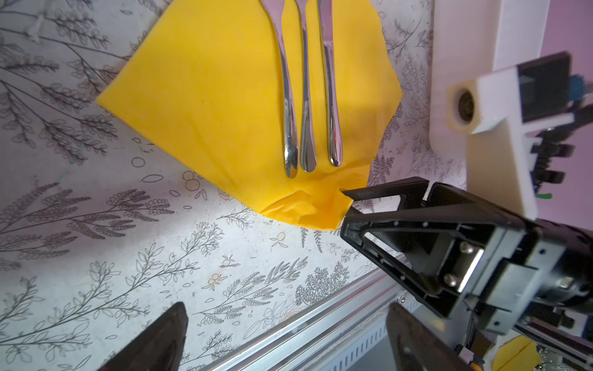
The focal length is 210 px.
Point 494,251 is 5.0 in above the table.
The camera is 6.0 in above the table.
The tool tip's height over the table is 3.3 in.
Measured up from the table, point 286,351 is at 0.0 in.
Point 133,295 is 0.0 in above the table.
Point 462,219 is 4.4 in above the table.
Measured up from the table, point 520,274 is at 5.3 in.
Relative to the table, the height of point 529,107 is 4.7 in.
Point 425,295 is 4.1 in above the table.
